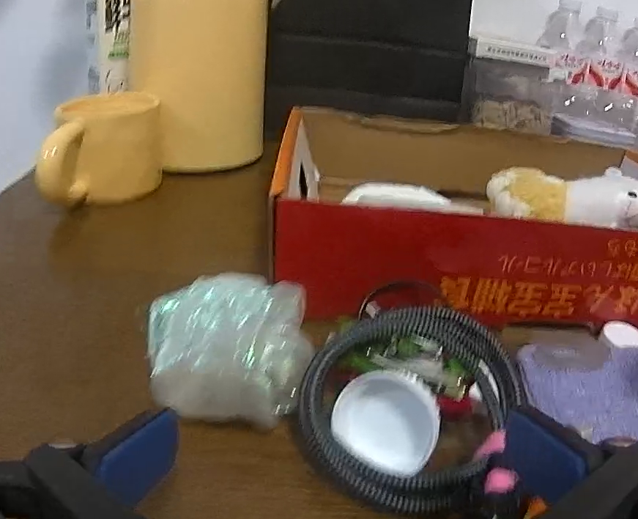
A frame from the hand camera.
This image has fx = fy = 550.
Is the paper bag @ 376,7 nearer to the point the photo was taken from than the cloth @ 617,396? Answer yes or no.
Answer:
no
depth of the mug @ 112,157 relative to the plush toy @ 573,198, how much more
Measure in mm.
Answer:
approx. 79 mm
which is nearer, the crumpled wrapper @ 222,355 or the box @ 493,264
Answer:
the crumpled wrapper
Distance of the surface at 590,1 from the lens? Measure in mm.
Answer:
approx. 661 mm
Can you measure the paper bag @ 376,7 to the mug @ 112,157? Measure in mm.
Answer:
approx. 354 mm
